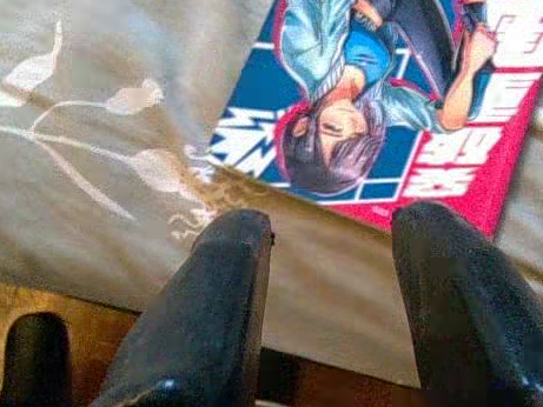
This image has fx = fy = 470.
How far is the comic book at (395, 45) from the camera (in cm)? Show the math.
True size ≈ 14.4 cm
Endpoints: (272, 7), (537, 90)
Size in pixels = √((537 - 272)² + (90 - 7)²) = 278 px
Depth = focal length × true size / size in pixels = 470 × 14.4 / 278 = 24.3 cm
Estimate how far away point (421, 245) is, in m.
0.087
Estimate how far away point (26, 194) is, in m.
0.246
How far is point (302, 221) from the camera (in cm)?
24.0
